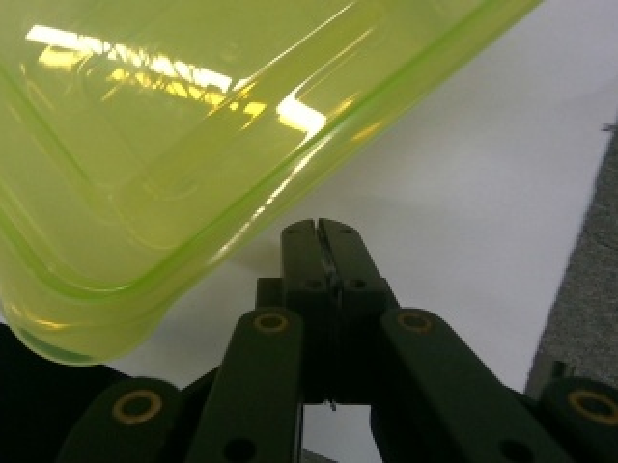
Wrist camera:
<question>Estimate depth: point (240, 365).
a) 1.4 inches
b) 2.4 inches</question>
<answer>b)</answer>
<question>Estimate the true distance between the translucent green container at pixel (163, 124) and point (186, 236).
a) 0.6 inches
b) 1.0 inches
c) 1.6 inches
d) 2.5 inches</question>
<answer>c)</answer>
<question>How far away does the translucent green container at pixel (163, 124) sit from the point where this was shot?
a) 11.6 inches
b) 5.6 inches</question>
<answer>b)</answer>
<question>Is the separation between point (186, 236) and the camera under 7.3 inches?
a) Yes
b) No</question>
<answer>a)</answer>
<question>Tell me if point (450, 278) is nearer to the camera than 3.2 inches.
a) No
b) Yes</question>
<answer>a)</answer>
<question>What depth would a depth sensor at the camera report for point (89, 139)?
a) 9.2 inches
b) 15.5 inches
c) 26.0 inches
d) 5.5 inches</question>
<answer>d)</answer>
